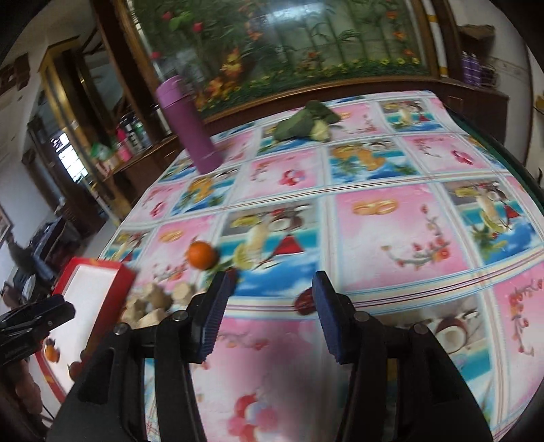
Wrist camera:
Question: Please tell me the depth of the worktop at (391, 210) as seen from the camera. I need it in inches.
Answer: approximately 8in

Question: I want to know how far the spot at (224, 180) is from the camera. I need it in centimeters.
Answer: approximately 38cm

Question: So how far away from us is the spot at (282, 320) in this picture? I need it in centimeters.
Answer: approximately 16cm

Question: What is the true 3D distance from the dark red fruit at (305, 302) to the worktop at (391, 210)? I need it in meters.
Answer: approximately 0.14m

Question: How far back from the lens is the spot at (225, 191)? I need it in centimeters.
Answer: approximately 34cm

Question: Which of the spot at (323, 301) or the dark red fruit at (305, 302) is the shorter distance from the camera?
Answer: the spot at (323, 301)

